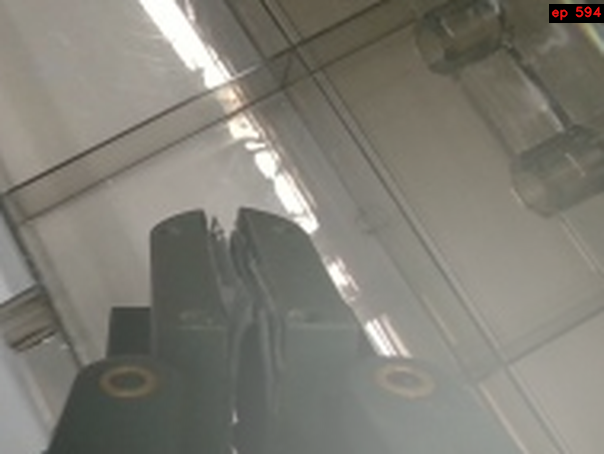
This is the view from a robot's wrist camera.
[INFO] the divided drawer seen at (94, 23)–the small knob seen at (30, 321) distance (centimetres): 7.6
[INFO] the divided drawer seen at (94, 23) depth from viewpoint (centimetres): 15.8
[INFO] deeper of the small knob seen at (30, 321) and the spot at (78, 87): spot at (78, 87)
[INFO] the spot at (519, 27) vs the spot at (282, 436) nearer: spot at (282, 436)
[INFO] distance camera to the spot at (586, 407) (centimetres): 15.5
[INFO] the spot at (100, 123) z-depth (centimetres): 15.2
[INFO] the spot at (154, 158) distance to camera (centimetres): 15.2
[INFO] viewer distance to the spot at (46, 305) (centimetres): 12.1
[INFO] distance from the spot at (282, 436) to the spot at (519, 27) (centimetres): 7.2
